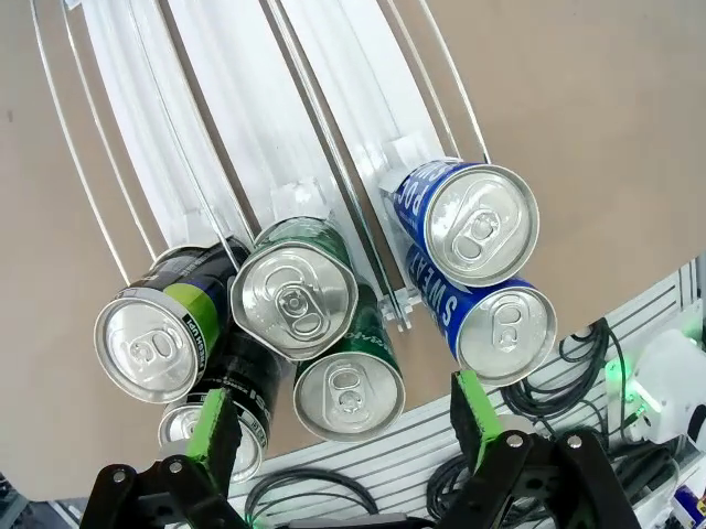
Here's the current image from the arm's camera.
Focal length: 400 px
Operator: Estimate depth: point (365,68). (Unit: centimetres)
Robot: 26.0 cm
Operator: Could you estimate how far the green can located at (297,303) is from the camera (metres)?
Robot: 0.160 m
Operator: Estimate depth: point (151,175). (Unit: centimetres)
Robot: 27.1 cm
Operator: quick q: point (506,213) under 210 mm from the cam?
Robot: yes
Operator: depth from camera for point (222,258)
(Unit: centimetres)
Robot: 22.8 cm
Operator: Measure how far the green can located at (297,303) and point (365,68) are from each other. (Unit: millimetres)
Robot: 189 mm
